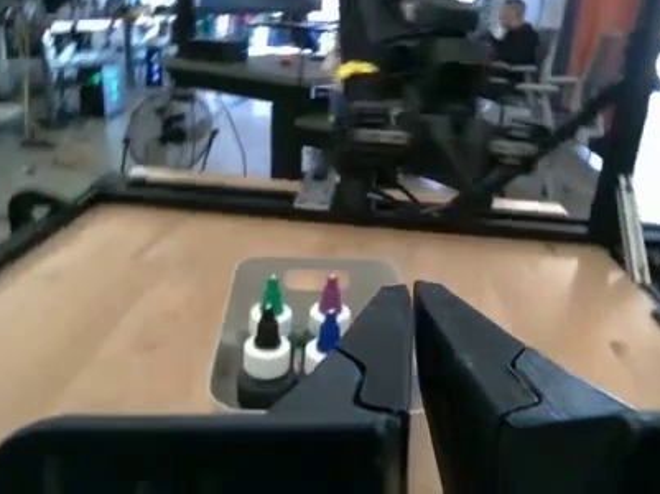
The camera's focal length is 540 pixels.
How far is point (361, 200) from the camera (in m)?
0.767
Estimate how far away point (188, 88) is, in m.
1.281
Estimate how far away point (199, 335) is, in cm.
48.8
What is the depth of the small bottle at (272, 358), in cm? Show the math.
Actual size ≈ 2.8 cm
Opposite edges: (242, 358), (292, 358)
Size in the image = 292 - 242 = 50 px
Depth = focal length × actual size / size in the image = 540 × 2.8 / 50 = 30.2 cm
